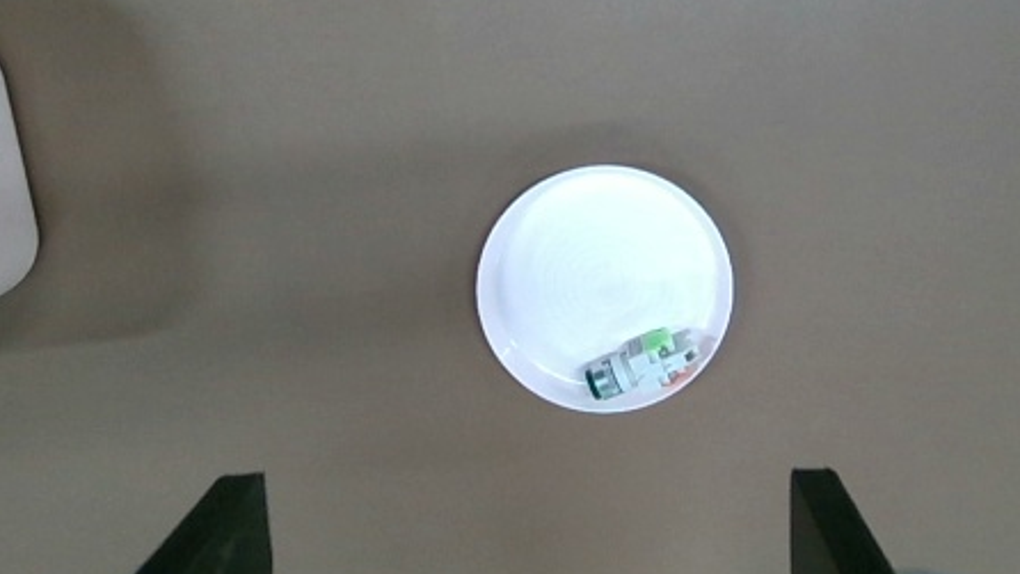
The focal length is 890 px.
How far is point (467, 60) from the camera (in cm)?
62.8
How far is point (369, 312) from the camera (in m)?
0.657
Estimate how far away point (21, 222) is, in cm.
60.7
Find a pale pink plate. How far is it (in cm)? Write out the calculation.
Position in the image: (584, 252)
Opposite edges: (515, 378), (695, 198)
Size in the image = √((695 - 515)² + (378 - 198)²) = 255 px
Real size ≈ 18.6 cm
Depth = focal length × real size / size in the image = 890 × 18.6 / 255 = 64.9 cm
